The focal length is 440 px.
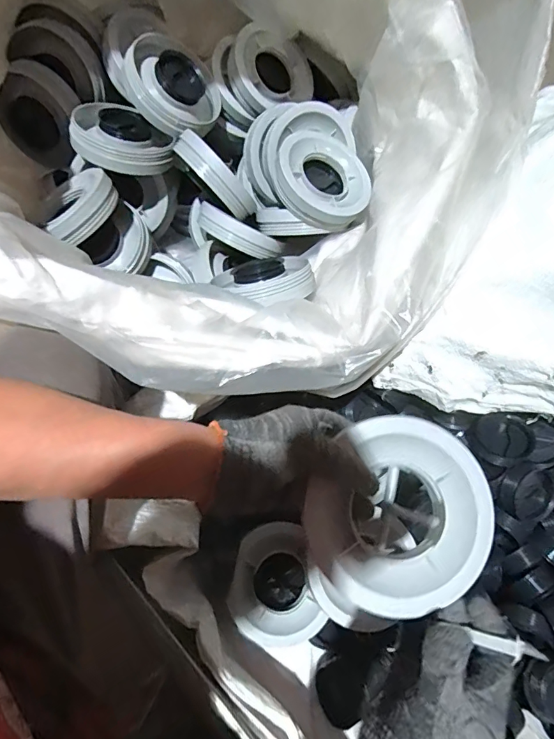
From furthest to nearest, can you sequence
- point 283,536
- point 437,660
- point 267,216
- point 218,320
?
point 267,216 > point 283,536 > point 218,320 > point 437,660

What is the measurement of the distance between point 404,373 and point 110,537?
38.1cm

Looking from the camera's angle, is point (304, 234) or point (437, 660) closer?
point (437, 660)

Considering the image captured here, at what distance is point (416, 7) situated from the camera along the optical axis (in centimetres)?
50.2

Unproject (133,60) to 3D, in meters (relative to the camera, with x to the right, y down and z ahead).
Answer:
(-0.188, -0.406, 0.573)

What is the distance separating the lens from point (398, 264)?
17.35 inches

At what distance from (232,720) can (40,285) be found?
0.439 m

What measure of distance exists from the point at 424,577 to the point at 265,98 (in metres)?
0.653

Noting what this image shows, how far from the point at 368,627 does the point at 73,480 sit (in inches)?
14.84

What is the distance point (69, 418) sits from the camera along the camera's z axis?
0.286 m

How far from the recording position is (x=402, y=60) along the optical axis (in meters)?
0.531

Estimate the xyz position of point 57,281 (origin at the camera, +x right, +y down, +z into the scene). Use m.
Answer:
(-0.179, -0.072, 0.354)

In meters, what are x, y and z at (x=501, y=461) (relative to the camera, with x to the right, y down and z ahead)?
(0.288, 0.118, 0.558)

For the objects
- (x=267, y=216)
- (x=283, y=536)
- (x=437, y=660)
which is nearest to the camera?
(x=437, y=660)

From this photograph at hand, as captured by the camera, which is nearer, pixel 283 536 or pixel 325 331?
pixel 325 331

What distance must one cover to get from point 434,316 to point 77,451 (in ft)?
1.307

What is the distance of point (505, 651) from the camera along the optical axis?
0.307 m

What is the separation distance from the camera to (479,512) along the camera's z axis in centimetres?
31.4

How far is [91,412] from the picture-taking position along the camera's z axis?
30.1 centimetres

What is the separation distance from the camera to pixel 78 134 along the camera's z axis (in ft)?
1.852

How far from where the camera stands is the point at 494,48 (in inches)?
20.05

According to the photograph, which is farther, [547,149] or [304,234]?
[304,234]

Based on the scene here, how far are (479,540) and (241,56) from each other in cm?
67.4
